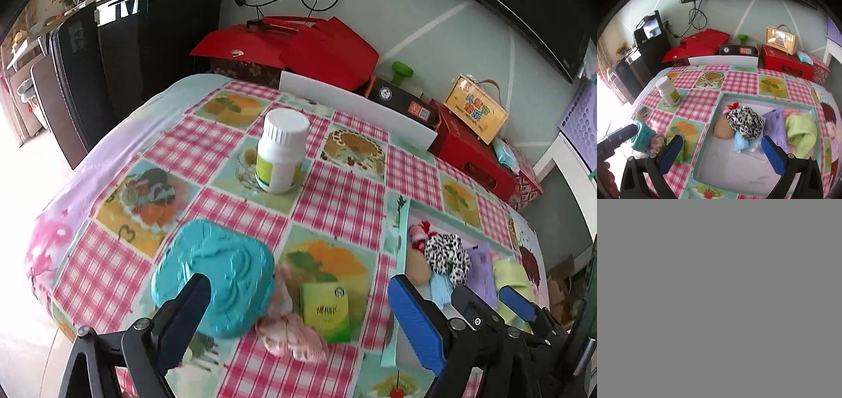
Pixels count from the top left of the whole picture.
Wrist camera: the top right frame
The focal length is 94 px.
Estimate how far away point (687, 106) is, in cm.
30.2
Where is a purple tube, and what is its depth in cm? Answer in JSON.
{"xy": [776, 121], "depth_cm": 18.6}
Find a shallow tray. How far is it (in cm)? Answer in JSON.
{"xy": [734, 169], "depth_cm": 16.7}
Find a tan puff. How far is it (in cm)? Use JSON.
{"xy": [723, 131], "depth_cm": 20.9}
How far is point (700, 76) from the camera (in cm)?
39.6
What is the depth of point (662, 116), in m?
0.29
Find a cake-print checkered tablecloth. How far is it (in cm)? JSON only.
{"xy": [739, 82], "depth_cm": 33.4}
